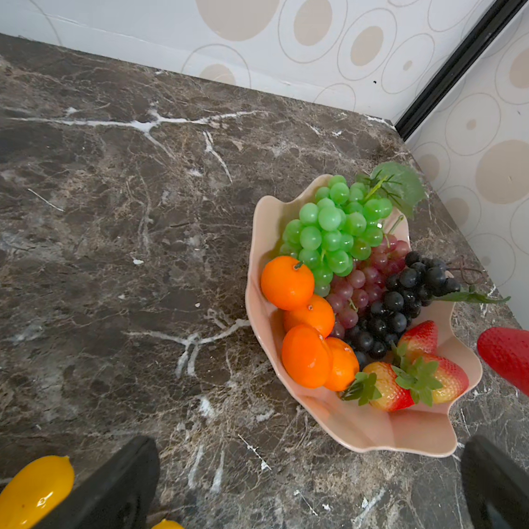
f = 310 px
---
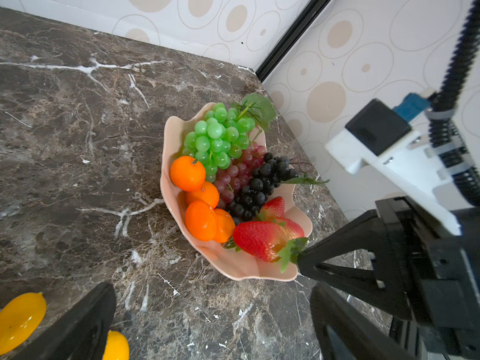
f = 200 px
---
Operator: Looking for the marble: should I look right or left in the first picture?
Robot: left
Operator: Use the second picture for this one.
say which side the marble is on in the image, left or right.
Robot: left
